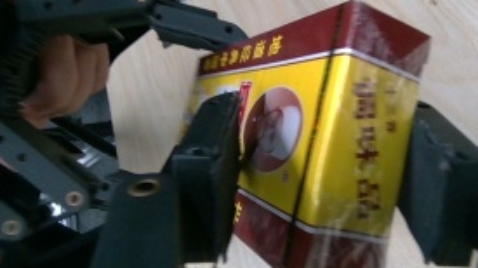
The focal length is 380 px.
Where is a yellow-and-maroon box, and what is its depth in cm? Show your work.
Pixel: (324, 73)
Edges: (271, 263), (322, 12)
Size in pixels = √((322 − 271)² + (263 − 12)²) = 256 px
Real size ≈ 5.6 cm
Depth = focal length × real size ÷ size in pixels = 380 × 5.6 ÷ 256 = 8.3 cm
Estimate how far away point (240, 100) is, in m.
0.119
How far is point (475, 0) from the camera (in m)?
0.221
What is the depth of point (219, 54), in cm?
16.1
